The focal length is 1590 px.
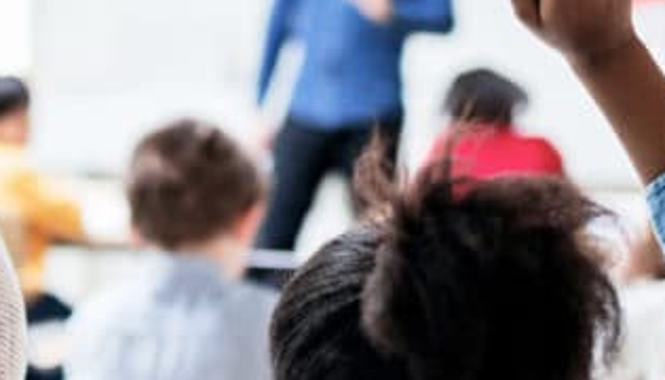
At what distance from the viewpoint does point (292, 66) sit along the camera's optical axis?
19.2 ft

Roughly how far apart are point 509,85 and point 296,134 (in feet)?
3.85

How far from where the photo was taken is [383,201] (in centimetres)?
87

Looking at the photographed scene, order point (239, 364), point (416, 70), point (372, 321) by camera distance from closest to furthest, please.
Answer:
point (372, 321)
point (239, 364)
point (416, 70)

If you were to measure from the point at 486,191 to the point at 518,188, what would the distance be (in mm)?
18

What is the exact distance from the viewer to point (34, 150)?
620cm

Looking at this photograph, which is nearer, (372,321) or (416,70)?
(372,321)

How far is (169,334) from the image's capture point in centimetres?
267

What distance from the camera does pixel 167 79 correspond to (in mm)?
6008

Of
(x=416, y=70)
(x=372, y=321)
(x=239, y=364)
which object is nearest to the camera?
(x=372, y=321)

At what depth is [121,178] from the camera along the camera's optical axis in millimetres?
6097

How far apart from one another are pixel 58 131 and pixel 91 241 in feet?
6.19

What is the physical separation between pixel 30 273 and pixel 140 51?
6.79ft

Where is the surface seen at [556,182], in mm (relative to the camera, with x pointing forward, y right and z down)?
(884, 123, -4)

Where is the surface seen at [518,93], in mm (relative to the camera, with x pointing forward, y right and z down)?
(3268, 377, -195)

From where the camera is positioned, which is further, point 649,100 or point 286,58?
point 286,58

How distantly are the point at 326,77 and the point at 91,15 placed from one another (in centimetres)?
200

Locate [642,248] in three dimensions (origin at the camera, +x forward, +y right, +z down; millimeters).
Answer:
(2857, 548, 103)

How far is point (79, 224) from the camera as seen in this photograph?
4.20 meters

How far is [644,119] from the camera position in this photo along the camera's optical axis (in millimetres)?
887

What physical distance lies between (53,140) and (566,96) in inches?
78.4

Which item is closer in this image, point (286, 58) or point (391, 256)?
point (391, 256)

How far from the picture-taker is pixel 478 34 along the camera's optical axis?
5.71m
